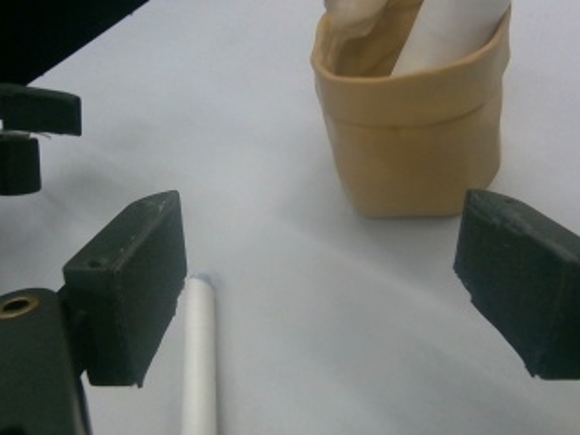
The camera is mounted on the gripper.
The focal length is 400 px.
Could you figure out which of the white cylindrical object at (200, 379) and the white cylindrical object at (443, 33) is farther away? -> the white cylindrical object at (200, 379)
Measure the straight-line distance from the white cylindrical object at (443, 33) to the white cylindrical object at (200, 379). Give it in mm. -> 147 mm
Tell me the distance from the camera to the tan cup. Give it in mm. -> 135 mm
